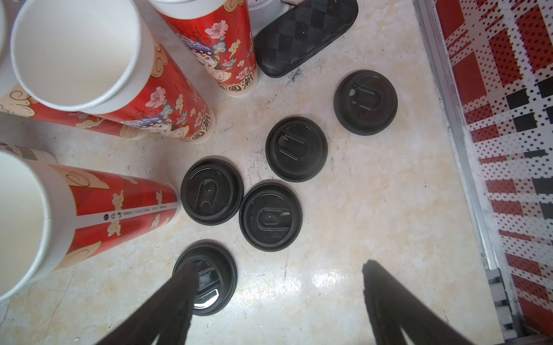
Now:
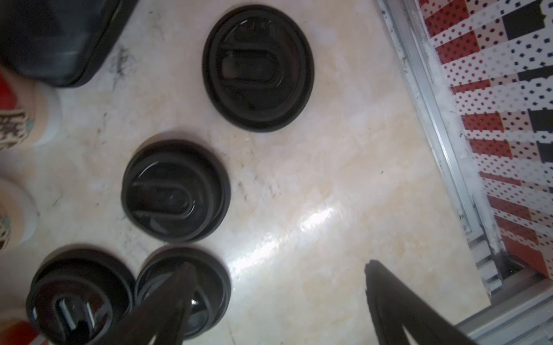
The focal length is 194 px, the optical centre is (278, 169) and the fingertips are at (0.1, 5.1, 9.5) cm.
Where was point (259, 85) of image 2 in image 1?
[365, 106]
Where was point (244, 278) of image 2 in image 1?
[311, 224]
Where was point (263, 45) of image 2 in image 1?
[376, 89]
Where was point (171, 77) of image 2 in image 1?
[317, 89]
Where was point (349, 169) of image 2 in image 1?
[403, 176]
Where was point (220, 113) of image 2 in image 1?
[336, 115]
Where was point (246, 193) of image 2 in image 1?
[333, 166]
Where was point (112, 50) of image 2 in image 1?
[295, 68]
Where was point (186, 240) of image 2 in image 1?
[286, 180]
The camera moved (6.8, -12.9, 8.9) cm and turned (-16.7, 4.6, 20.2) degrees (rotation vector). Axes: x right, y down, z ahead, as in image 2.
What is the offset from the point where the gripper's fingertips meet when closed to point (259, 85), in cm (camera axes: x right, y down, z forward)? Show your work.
Match in image 1: (365, 106)
Lens distortion: small
With the camera's turn undone = (365, 106) rotated by (16.7, -4.6, -20.2) degrees = (319, 10)
Parallax in y = 10 - 85 = -75 px
Pixels from centre = 10 - 169 = -159 px
Depth = (focal length · move down - pixels from centre · move ahead) / parallax = (194 · (-12.9) - (-159) · 8.9) / (-75) = (-2502.6 - (-1415.1)) / (-75) = -1087.5 / (-75) = 14.5 cm
Right of the camera ≈ -1.4 cm
Down from the camera ≈ -5.9 cm
From the fingertips = (right, down, depth) - fingertips = (-1.4, -5.9, 14.5) - (0.1, 5.1, 9.5) = (-1.5, -11.0, 5.0) cm
Would the fingertips close on that exact spot? no
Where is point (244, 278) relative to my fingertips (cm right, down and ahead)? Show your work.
Match in image 1: (311, 224)
Lens distortion: small
With the camera's turn undone = (311, 224) rotated by (16.7, -4.6, -20.2) degrees = (301, 155)
Parallax in y = 155 - 278 = -123 px
Pixels from centre = 155 - 169 = -14 px
Depth = (focal length · move down - pixels from centre · move ahead) / parallax = (194 · (-12.9) - (-14) · 8.9) / (-123) = (-2502.6 - (-124.6)) / (-123) = -2378 / (-123) = 19.3 cm
Right of the camera ≈ -3.4 cm
Down from the camera ≈ 10.2 cm
From the fingertips = (right, down, depth) - fingertips = (-3.4, 10.2, 19.3) - (0.1, 5.1, 9.5) = (-3.5, 5.1, 9.8) cm
Would the fingertips close on that exact spot? no
